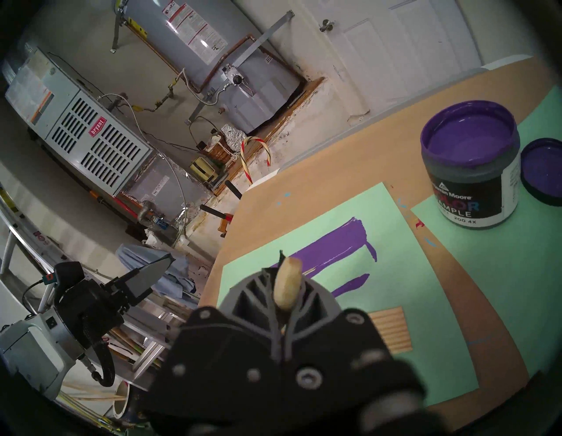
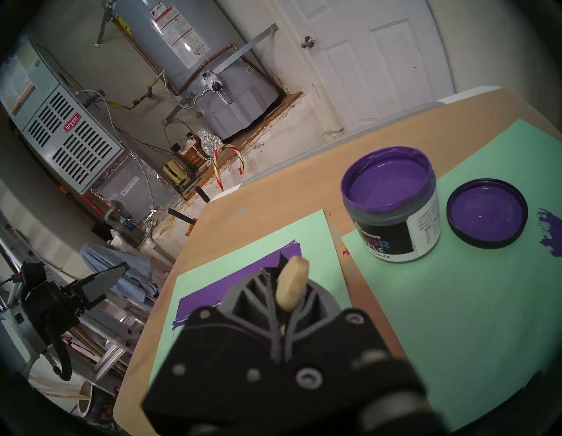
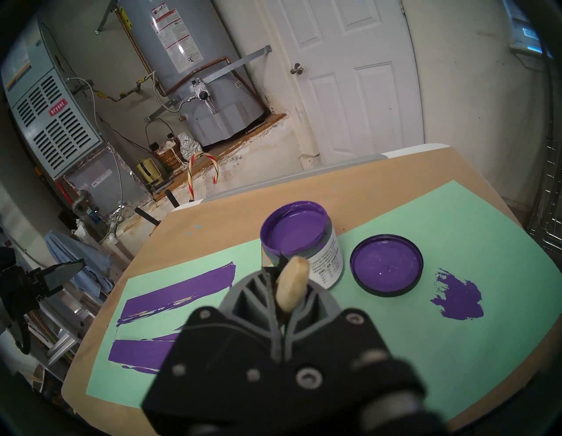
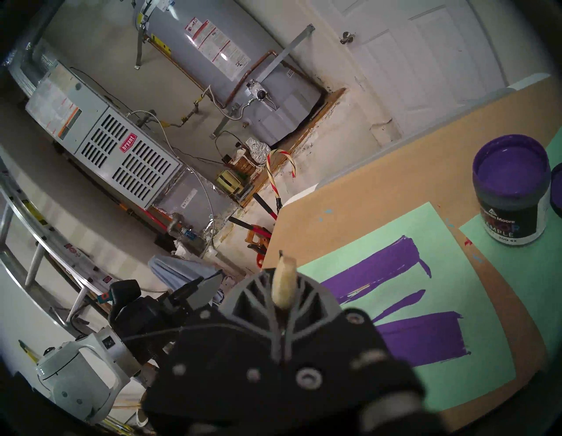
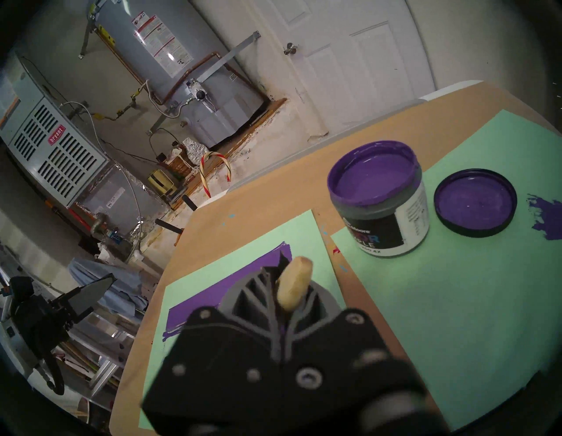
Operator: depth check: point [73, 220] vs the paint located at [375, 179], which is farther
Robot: point [73, 220]
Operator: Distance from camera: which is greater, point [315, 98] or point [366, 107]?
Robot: point [315, 98]
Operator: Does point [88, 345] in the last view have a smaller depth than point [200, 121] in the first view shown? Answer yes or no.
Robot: yes
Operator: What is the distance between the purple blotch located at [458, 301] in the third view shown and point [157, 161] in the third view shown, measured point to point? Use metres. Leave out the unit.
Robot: 1.782
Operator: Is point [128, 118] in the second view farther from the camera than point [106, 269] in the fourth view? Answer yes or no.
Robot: yes
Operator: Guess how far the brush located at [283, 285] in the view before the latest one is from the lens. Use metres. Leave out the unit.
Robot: 0.091
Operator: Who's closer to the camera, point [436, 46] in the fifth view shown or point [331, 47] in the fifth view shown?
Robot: point [436, 46] in the fifth view shown
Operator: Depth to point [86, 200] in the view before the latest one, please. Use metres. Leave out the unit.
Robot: 1.255
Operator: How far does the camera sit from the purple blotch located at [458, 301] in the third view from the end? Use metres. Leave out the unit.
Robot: 0.160
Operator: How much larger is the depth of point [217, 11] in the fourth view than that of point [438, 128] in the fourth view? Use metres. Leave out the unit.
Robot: 0.852
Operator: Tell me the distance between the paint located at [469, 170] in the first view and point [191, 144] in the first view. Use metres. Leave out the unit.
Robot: 2.061
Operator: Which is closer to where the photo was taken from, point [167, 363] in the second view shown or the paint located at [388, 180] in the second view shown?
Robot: point [167, 363] in the second view shown
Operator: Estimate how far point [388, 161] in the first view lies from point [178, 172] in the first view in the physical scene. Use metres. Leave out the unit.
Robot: 1.372
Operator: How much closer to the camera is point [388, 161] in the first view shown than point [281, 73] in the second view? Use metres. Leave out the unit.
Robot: 1.269
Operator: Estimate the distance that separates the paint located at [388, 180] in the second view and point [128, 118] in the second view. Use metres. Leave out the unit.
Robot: 2.039
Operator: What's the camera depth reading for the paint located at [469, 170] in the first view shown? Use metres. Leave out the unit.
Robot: 0.115
